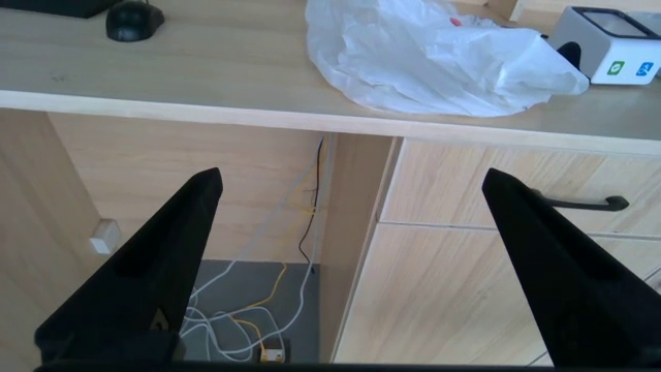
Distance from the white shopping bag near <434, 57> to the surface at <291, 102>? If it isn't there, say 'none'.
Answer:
0.132 meters
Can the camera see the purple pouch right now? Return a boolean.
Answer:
False
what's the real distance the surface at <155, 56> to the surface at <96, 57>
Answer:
0.058 meters
